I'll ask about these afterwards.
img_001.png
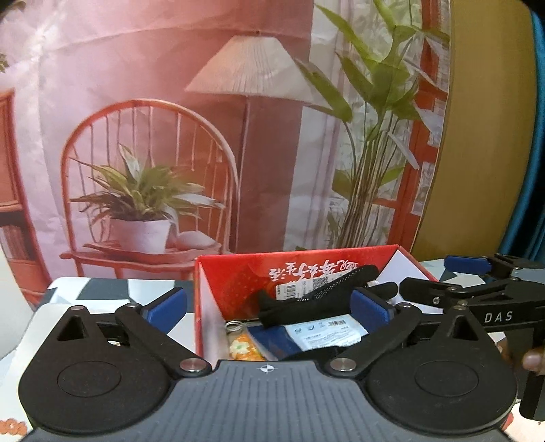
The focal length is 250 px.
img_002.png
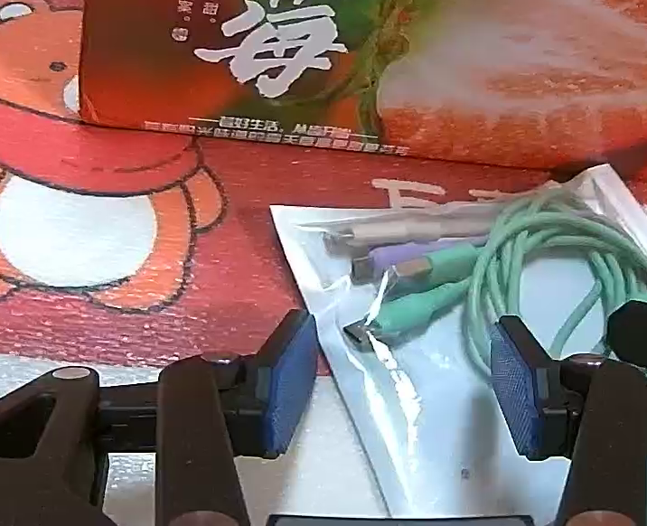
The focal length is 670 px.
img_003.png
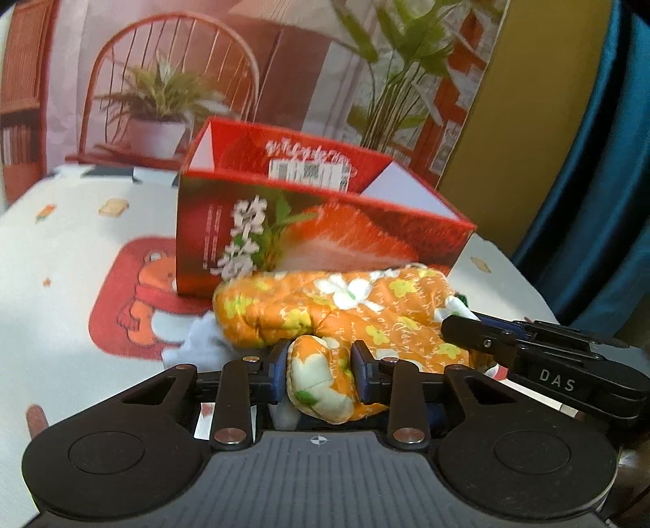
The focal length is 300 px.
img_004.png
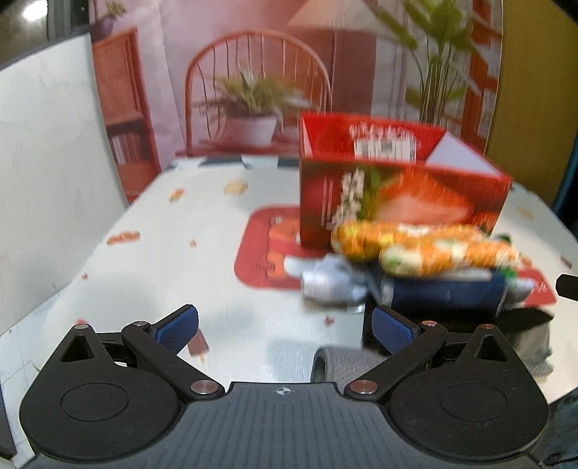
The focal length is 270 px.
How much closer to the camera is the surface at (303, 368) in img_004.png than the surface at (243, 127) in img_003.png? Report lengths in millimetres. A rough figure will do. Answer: 140 millimeters
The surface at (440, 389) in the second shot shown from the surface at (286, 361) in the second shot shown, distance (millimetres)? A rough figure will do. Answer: 66 millimeters
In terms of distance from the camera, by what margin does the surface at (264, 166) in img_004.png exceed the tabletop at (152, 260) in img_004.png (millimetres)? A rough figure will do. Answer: 206 millimeters
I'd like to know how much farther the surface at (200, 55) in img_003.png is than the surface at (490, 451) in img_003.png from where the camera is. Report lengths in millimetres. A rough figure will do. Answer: 397 millimeters
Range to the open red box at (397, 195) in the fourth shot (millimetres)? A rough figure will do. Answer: 286 millimeters
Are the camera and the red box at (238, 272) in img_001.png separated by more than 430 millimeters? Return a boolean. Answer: false
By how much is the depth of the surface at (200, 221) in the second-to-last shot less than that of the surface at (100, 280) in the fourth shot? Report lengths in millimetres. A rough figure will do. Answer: 88 millimeters
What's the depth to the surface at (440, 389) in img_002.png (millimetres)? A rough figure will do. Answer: 170 millimeters
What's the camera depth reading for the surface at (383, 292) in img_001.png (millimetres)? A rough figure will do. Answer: 300 millimeters
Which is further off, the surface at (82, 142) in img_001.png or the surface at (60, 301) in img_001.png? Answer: the surface at (82, 142) in img_001.png
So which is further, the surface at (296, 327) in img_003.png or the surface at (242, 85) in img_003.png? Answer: the surface at (242, 85) in img_003.png
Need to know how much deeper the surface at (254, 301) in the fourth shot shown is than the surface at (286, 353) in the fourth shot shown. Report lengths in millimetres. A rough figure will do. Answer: 48 millimeters
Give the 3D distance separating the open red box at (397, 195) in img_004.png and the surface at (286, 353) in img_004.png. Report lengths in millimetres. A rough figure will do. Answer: 208 millimeters
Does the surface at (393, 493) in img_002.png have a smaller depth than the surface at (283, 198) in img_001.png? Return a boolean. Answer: true
